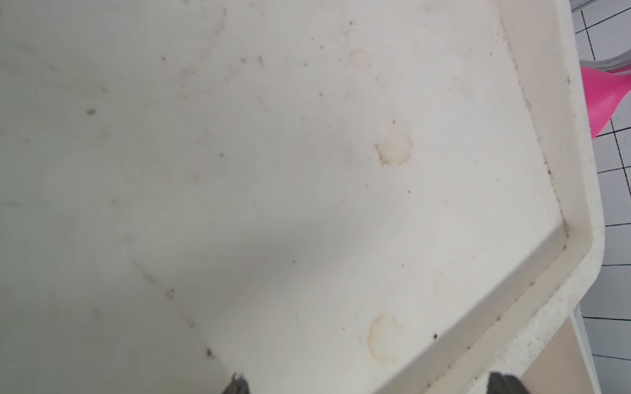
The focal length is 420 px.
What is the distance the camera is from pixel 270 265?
11.8 centimetres

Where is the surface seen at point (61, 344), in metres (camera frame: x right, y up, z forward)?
(-0.050, -0.027, 0.094)

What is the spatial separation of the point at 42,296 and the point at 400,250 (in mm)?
97

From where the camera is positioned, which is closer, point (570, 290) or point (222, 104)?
point (222, 104)

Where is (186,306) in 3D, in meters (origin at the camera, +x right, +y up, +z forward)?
(-0.029, -0.024, 0.106)

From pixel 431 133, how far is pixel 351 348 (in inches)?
2.98

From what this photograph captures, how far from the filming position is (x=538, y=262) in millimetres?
184

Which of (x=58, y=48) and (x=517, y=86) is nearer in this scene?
(x=58, y=48)

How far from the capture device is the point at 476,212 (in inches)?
6.45

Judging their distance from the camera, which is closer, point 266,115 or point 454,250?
point 266,115

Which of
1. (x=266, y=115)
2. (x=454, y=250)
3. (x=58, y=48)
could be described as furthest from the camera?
(x=454, y=250)

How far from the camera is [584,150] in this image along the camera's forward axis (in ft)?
0.616

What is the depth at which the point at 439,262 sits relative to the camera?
15.2 cm

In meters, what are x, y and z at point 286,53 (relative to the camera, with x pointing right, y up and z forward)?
(-0.008, 0.040, 0.125)

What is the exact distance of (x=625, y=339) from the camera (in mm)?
637

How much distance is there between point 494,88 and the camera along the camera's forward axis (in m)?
0.178

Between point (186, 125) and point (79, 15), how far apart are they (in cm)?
3.2

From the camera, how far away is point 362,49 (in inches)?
5.49

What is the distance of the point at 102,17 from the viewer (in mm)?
101

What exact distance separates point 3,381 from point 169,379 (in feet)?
0.097

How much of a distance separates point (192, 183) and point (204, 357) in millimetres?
39

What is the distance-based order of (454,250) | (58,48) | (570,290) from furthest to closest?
1. (570,290)
2. (454,250)
3. (58,48)

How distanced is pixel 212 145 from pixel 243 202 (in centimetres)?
1.6
